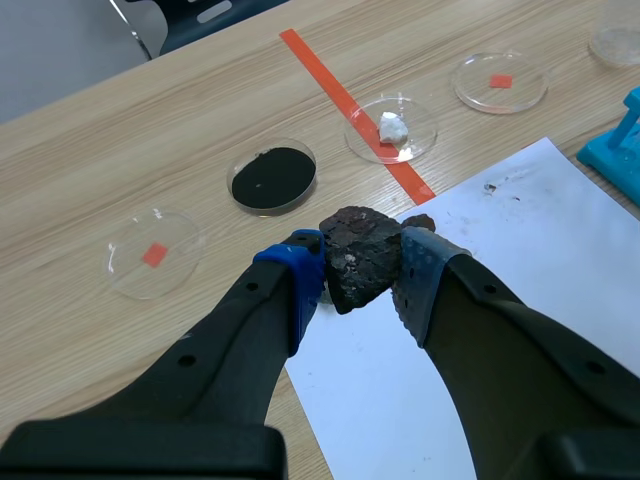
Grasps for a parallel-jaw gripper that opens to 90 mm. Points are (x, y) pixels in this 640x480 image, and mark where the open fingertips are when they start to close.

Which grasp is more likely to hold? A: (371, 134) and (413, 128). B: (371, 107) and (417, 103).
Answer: A

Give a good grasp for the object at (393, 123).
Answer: [[369, 131], [417, 130]]

